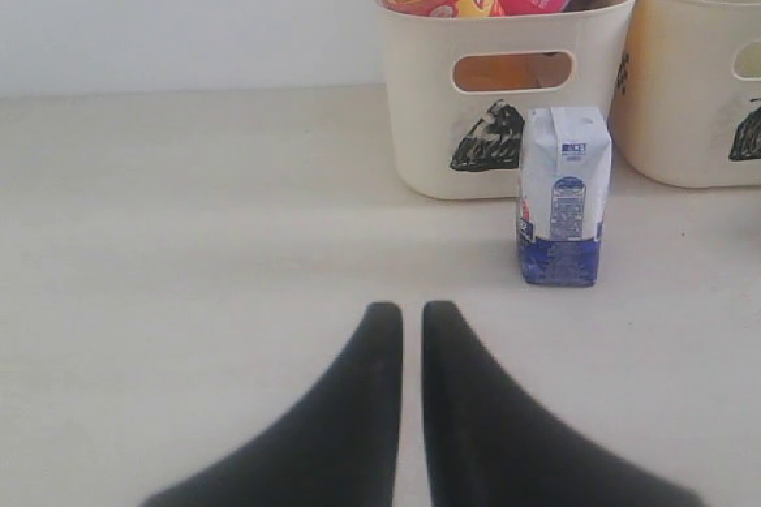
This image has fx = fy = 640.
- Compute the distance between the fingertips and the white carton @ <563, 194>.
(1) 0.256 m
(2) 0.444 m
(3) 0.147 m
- 1
